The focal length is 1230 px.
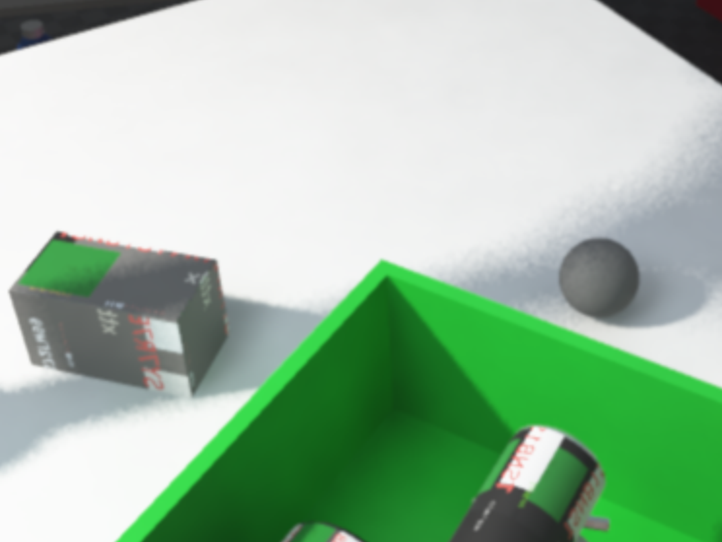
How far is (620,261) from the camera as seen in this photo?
0.83m

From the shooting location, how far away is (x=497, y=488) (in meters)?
0.60

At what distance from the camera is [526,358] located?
0.71 metres

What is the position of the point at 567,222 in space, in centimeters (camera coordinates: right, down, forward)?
(16.2, -3.8, 95.2)

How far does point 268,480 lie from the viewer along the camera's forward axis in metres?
0.69

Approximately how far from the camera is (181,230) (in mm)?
968

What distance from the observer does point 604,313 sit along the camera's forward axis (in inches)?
33.25

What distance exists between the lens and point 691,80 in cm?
109.6

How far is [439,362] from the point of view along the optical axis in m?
0.76

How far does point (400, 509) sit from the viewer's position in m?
0.75
